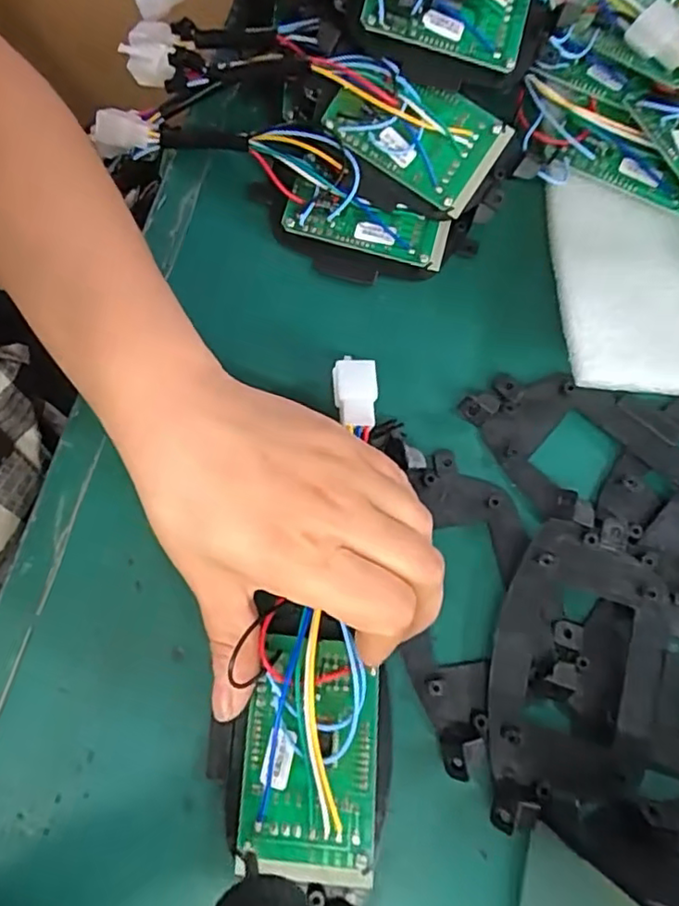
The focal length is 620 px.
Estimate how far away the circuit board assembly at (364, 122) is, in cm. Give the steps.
Endpoints: (136, 24), (489, 174)
True size ≈ 19.6 cm
Size in the image = √((489 - 136)² + (174 - 24)²) = 384 px
Depth = focal length · true size / size in the image = 620 · 19.6 / 384 = 31.6 cm
